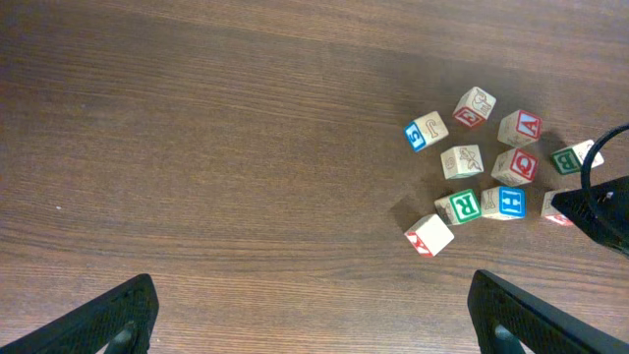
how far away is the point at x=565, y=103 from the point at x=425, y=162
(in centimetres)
Close to 22.4 centimetres.
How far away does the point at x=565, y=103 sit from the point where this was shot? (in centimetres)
Close to 41.7 centimetres.
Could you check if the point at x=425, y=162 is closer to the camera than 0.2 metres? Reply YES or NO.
NO
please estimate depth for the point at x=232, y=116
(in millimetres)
351 millimetres.
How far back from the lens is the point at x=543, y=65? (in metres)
It's about 0.426 metres away.
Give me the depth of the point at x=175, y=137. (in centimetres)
Roughly 33.7 centimetres.
